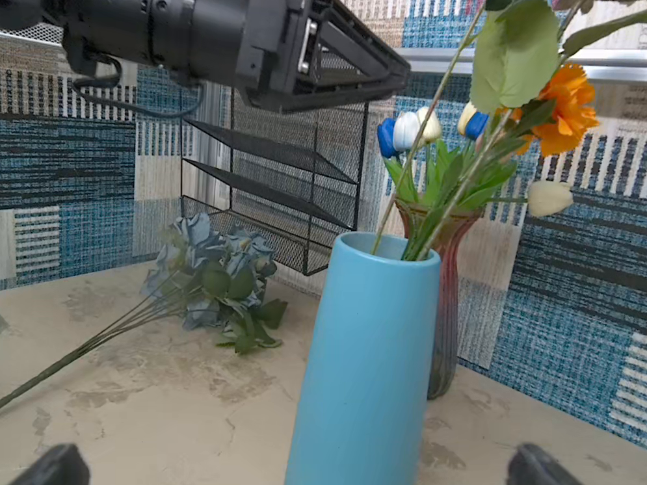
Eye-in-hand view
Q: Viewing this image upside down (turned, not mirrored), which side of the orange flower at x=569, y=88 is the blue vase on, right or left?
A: right
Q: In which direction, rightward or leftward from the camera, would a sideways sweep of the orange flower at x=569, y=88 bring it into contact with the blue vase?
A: leftward
